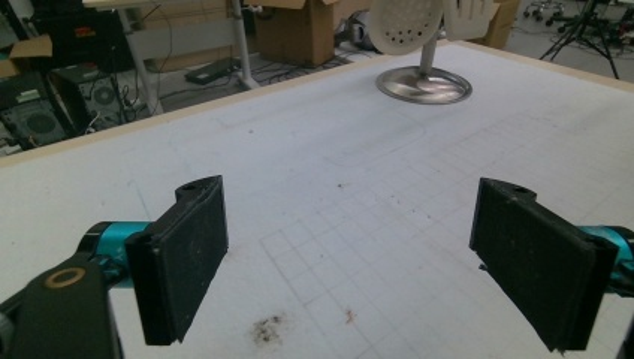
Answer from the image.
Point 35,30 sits 80.7 inches from the camera.
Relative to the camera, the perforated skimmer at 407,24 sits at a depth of 16.6 inches.
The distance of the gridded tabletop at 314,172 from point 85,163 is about 10.3 inches.
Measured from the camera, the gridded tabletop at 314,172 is 13.5 inches away.
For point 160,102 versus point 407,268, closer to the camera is point 407,268.
